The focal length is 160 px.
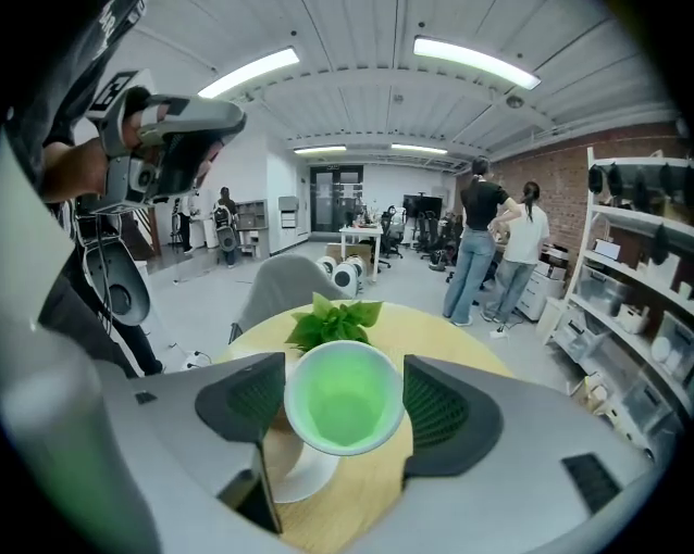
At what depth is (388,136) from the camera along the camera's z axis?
9.753 feet

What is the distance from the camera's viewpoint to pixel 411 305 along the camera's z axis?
1937 mm

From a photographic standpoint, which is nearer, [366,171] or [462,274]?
[462,274]

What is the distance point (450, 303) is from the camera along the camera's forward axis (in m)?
1.59

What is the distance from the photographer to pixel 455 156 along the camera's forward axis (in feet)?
10.79

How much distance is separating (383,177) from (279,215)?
325.6 centimetres

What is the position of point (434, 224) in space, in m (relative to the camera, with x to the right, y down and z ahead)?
(1.989, -1.193, 3.390)

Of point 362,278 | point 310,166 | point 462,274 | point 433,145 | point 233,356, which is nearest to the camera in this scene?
point 233,356

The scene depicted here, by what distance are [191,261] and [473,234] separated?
5.00 metres

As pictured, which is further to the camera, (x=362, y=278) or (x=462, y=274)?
(x=362, y=278)

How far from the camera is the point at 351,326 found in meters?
0.28

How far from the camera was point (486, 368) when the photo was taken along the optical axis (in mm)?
254

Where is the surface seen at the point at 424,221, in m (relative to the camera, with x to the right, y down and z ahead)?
(2.219, -1.592, 4.307)

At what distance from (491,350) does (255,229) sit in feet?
13.60

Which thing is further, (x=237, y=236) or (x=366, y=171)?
(x=366, y=171)

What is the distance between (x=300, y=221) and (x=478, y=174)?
15.851 feet

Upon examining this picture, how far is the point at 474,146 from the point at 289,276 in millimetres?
4760

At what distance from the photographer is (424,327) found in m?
0.39

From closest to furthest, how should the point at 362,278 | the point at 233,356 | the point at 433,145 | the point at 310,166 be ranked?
the point at 233,356, the point at 362,278, the point at 433,145, the point at 310,166

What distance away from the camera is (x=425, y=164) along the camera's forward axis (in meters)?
3.96

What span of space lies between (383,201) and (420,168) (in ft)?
5.04

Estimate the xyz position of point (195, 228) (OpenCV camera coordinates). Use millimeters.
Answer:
(-3823, -1213, 3169)

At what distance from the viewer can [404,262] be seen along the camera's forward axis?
361.7 centimetres
